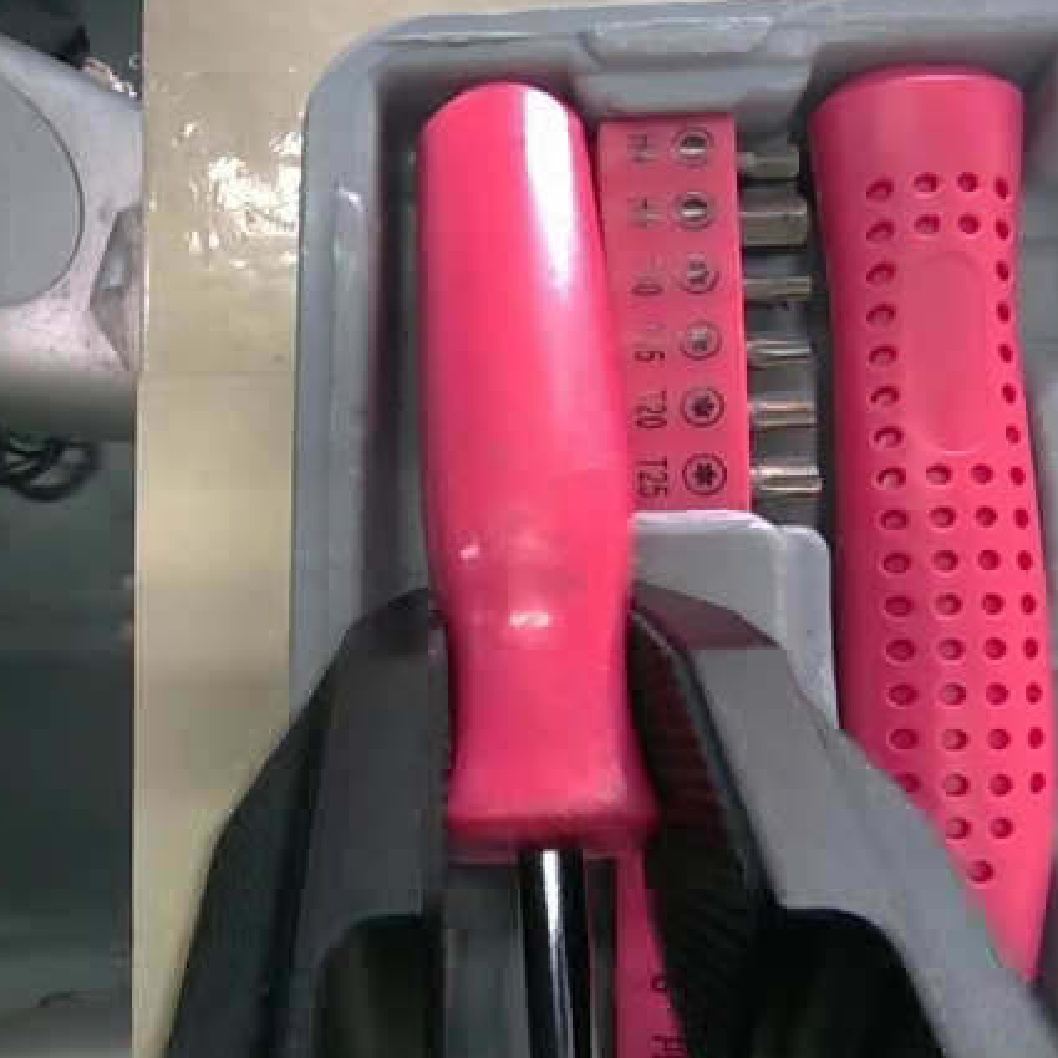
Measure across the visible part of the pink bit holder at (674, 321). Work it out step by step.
True span ≈ 4.8 cm
Edges: (664, 118), (685, 511)
Span in pixels = √((685 − 664)² + (511 − 118)²) = 394 px
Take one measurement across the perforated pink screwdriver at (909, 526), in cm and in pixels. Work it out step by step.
True span ≈ 2.2 cm
Edges: (837, 530), (1039, 519)
Span in pixels = √((1039 − 837)² + (530 − 519)²) = 202 px
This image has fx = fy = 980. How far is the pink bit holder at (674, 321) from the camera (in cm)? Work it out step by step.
Depth = focal length × true span / span in pixels = 980 × 4.8 / 394 = 11.9 cm
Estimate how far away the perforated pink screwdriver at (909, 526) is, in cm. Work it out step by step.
Depth = focal length × true span / span in pixels = 980 × 2.2 / 202 = 10.7 cm
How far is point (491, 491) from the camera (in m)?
0.093
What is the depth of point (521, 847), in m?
0.082
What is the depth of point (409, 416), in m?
0.121
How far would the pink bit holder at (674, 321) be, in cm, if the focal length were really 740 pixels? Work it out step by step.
Depth = focal length × true span / span in pixels = 740 × 4.8 / 394 = 9.0 cm
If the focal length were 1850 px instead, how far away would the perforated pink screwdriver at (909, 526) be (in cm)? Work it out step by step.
Depth = focal length × true span / span in pixels = 1850 × 2.2 / 202 = 20.1 cm
